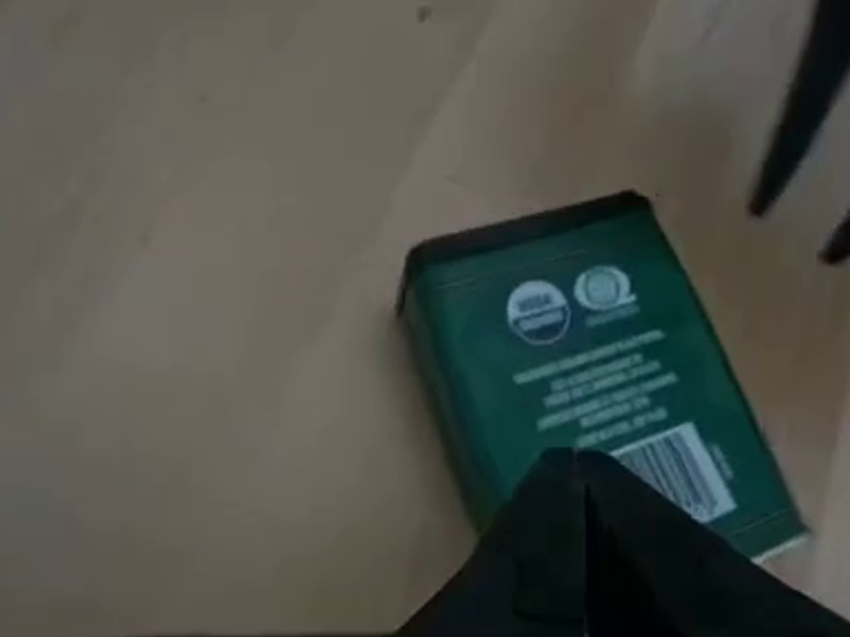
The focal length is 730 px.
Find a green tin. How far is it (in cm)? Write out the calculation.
Pixel: (569, 358)
Edges: (449, 450), (723, 353)
Apparent size = √((723 − 449)² + (450 − 353)²) = 291 px
Physical size ≈ 6.1 cm
Depth = focal length × physical size / apparent size = 730 × 6.1 / 291 = 15.3 cm
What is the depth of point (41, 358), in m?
0.147
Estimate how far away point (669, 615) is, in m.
0.062
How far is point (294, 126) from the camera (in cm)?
17.8
